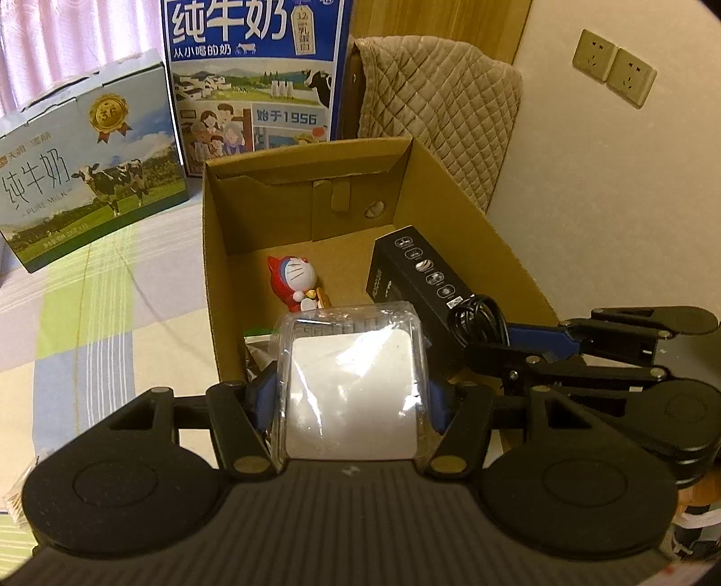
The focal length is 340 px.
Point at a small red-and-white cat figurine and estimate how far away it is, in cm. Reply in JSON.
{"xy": [294, 277], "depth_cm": 30.7}
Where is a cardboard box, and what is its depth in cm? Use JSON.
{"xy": [88, 157], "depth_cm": 27.8}
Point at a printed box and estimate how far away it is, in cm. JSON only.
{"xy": [256, 70], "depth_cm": 31.7}
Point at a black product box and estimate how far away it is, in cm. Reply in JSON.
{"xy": [406, 267], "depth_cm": 28.0}
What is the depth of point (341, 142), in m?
0.298
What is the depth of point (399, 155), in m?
0.328
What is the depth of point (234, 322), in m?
0.270
